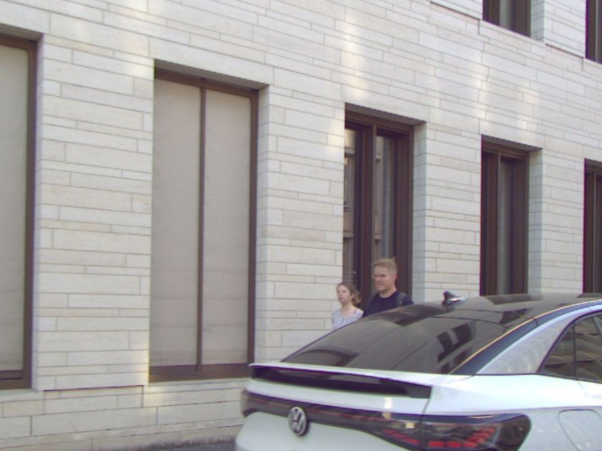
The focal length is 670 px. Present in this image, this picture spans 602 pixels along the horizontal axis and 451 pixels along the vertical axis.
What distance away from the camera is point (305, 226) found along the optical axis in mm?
7556

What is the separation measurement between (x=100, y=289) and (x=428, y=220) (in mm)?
4437

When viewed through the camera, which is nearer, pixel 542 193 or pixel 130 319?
pixel 130 319

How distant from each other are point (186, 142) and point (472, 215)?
4.23 m

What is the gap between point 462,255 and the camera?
9.07m

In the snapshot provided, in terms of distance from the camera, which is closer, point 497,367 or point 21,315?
point 497,367

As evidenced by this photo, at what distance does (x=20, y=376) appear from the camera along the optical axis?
5.70 meters

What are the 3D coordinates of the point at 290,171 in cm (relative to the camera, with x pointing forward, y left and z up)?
(744, 13, 55)

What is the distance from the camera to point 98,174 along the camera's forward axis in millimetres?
6123

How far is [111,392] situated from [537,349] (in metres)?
4.20

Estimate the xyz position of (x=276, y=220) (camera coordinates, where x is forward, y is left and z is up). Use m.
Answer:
(7.30, 0.28, 0.04)

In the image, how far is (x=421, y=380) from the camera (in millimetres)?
2673

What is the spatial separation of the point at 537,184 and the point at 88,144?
684cm

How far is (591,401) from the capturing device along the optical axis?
9.65 ft

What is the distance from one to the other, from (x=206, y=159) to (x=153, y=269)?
1.27 metres

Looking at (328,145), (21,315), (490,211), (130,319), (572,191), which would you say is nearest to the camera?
(21,315)

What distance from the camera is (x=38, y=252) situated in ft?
18.8

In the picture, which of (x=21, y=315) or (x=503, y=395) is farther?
(x=21, y=315)

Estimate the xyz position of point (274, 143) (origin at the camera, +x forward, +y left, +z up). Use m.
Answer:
(7.36, 0.30, 0.84)

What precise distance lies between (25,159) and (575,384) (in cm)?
487

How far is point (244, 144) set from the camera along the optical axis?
741 centimetres

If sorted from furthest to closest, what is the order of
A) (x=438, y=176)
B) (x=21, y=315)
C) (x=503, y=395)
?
(x=438, y=176) → (x=21, y=315) → (x=503, y=395)

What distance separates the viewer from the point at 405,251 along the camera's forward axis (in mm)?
8767
